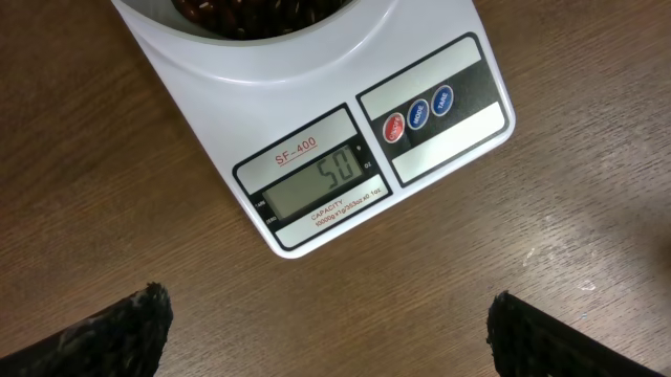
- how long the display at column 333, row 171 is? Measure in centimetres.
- ~5.2 centimetres
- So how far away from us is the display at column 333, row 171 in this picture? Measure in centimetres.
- ~18.0 centimetres
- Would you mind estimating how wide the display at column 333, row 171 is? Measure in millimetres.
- ~17 millimetres
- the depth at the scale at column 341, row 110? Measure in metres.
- ~0.172 metres
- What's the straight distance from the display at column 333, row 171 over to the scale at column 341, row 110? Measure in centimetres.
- ~3.2 centimetres
